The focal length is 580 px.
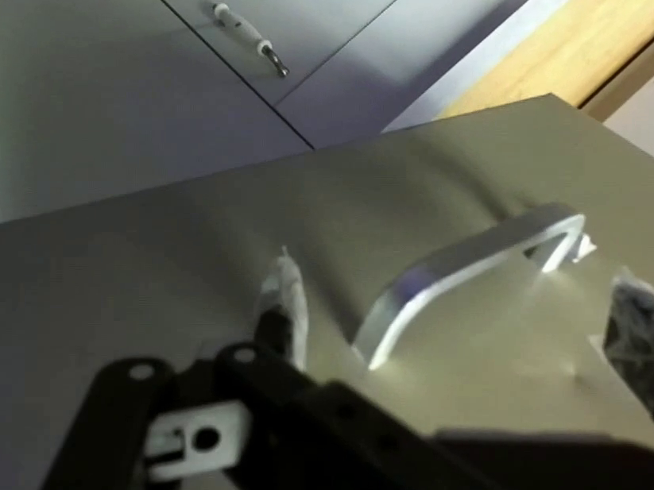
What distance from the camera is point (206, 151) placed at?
0.572 meters

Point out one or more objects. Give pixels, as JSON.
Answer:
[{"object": "handle", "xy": [473, 252]}]

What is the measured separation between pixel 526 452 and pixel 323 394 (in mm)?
33

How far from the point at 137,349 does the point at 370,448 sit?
4.59 inches

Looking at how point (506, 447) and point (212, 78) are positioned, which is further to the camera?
point (212, 78)

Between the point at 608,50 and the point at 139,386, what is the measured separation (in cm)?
64.9

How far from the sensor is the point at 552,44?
0.529 meters

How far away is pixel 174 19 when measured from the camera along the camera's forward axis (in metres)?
0.644

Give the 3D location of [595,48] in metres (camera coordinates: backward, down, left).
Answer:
(-0.590, -0.199, -0.272)

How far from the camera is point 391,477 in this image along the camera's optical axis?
2.99 inches

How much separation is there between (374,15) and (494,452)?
53.5 cm

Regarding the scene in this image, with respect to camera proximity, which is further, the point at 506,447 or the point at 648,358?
the point at 648,358

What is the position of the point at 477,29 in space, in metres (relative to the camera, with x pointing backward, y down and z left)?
(-0.519, -0.191, -0.133)

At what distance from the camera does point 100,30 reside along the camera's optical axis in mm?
675

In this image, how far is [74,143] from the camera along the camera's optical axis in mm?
626

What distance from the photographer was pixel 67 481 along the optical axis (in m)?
0.082

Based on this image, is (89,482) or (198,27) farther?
(198,27)

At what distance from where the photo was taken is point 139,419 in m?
0.095
